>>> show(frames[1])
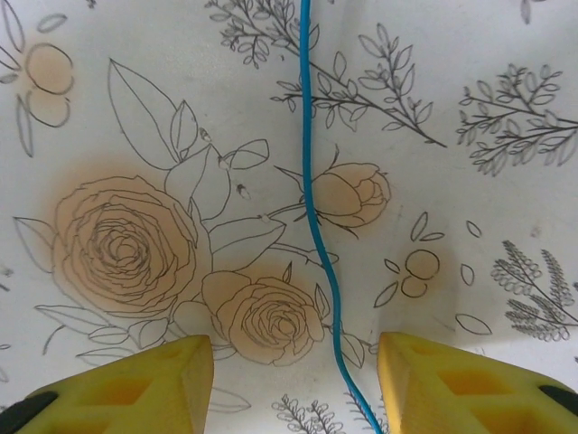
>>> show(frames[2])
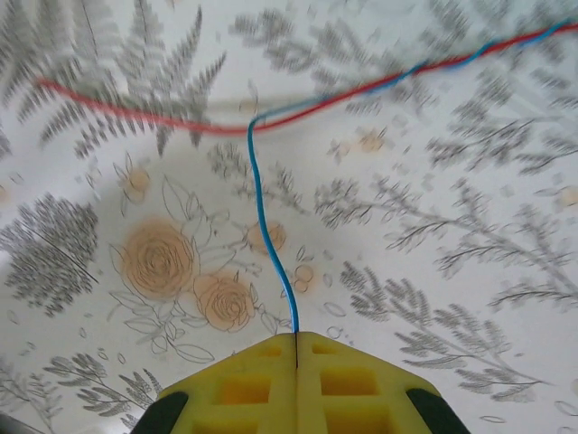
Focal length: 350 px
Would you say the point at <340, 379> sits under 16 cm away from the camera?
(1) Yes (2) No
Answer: (1) Yes
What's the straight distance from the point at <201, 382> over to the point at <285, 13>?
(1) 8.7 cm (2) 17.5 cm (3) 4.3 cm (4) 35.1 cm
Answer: (2) 17.5 cm
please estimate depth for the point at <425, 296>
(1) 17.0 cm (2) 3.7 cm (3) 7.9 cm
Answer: (1) 17.0 cm
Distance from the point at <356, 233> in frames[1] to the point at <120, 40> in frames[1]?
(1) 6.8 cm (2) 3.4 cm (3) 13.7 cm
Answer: (1) 6.8 cm
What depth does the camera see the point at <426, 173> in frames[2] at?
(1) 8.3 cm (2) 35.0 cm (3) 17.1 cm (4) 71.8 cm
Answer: (3) 17.1 cm
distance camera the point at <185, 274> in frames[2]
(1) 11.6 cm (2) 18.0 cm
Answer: (2) 18.0 cm
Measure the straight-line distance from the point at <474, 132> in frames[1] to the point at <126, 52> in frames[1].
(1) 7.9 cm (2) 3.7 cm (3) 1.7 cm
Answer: (1) 7.9 cm
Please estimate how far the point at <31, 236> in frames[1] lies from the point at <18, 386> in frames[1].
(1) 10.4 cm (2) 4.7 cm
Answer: (2) 4.7 cm
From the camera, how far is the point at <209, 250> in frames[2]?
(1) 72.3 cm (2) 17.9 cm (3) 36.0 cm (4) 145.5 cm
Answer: (2) 17.9 cm
